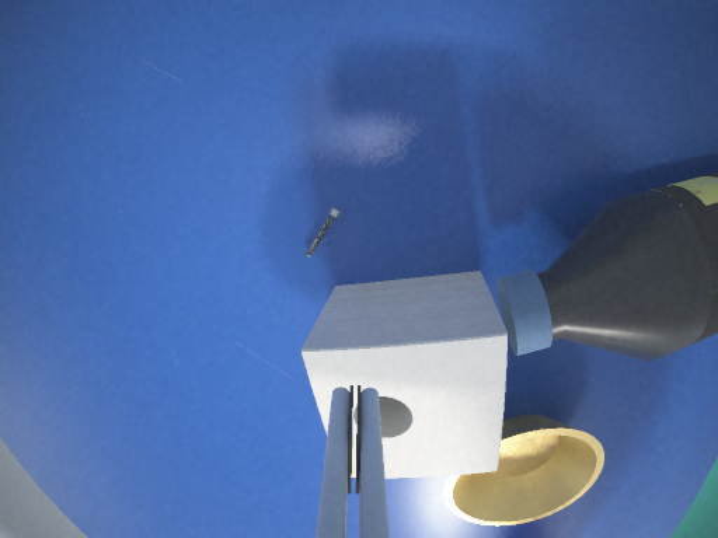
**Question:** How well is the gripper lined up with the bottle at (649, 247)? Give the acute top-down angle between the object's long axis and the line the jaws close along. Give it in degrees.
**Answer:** 19

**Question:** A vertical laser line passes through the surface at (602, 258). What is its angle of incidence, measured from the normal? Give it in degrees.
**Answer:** 62

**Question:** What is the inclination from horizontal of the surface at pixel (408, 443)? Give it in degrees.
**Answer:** 0

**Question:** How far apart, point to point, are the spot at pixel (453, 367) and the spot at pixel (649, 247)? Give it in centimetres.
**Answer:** 7.6

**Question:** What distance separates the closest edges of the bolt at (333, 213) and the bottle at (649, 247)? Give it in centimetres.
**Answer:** 7.0

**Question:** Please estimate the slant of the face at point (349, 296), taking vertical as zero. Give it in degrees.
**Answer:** 0

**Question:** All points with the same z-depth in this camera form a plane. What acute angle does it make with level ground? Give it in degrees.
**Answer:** 22

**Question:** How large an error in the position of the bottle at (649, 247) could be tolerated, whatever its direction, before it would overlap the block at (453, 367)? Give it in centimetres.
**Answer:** 0.4

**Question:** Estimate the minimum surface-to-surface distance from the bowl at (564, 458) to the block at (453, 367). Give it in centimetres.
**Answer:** 0.9

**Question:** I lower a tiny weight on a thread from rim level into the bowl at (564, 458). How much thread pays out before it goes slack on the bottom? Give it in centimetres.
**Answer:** 2.6

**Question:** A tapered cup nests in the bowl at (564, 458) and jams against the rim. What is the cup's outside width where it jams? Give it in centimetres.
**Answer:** 8.5

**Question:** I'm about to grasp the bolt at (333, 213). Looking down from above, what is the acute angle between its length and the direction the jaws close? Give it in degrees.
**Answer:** 58

